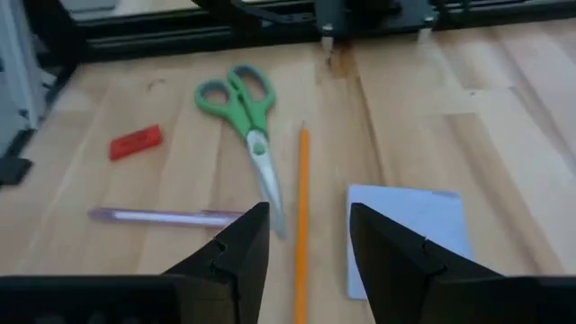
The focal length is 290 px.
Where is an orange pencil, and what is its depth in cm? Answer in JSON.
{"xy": [301, 274], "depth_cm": 19.2}
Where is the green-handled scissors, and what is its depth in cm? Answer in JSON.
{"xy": [243, 111], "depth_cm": 27.9}
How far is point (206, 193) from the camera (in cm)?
23.7
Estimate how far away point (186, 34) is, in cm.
35.5
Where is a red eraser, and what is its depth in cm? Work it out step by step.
Position in the image: (145, 139)
Opposite edges: (110, 151), (160, 133)
Apparent size = √((160 − 110)² + (151 − 133)²) = 53 px
True size ≈ 4.8 cm
Distance from the camera = focal length × true size ÷ apparent size = 290 × 4.8 ÷ 53 = 26.3 cm
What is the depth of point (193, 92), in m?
0.314
